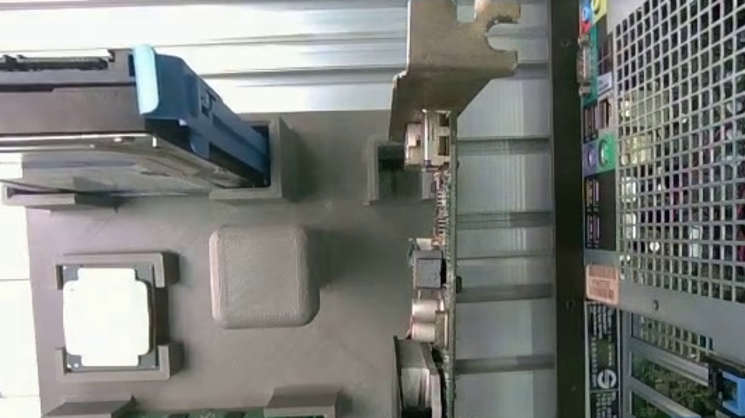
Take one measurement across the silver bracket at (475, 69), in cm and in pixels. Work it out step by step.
Real span ≈ 2.2 cm
Edges: (406, 68), (513, 71)
Span in the image = √((513 - 406)² + (71 - 68)²) = 107 px
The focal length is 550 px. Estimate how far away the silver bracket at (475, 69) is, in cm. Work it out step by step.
Depth = focal length × real span / span in the image = 550 × 2.2 / 107 = 11.3 cm
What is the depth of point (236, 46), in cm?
29.1
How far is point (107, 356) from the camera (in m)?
0.28
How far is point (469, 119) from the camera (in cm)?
29.8
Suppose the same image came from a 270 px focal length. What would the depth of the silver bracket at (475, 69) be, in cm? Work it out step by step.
Depth = focal length × real span / span in the image = 270 × 2.2 / 107 = 5.6 cm
